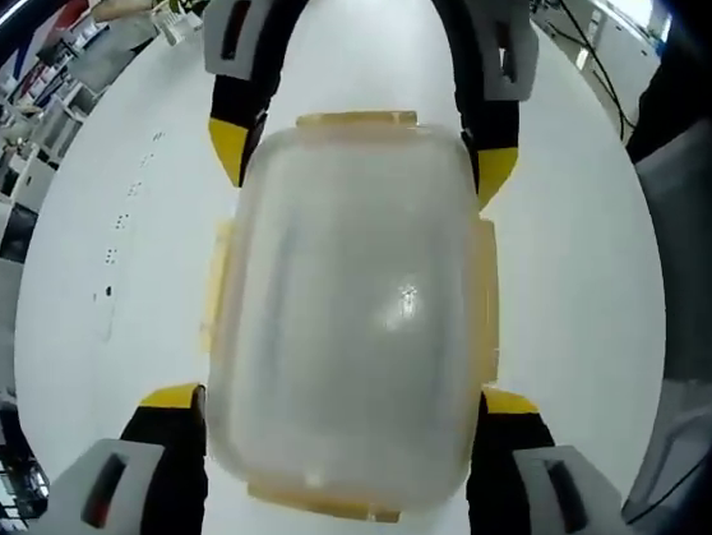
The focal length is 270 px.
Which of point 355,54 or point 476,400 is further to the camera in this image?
point 355,54

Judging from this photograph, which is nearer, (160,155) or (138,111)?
(160,155)

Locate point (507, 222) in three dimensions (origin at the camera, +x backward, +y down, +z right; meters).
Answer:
(-0.170, -0.031, 0.109)

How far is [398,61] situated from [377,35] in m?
0.086

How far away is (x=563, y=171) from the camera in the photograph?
0.177m

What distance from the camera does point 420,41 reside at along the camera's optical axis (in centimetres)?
24.7

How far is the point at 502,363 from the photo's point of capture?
0.146m

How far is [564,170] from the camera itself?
0.581 feet

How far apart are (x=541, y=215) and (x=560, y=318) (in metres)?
0.078

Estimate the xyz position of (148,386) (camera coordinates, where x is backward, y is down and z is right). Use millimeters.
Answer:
(-166, 104, -178)

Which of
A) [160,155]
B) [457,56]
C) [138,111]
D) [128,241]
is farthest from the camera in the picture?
[138,111]

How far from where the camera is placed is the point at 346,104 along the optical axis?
0.719 ft

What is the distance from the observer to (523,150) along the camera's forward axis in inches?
7.34

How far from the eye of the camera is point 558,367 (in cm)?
13.8

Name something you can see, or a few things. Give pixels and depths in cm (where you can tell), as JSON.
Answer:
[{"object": "white table", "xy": [574, 281], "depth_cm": 15.2}, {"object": "clear plastic container", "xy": [346, 305]}]

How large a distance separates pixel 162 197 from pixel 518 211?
0.324 meters

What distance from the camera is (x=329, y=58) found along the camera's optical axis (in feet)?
0.817

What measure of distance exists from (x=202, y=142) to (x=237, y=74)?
20.4 cm
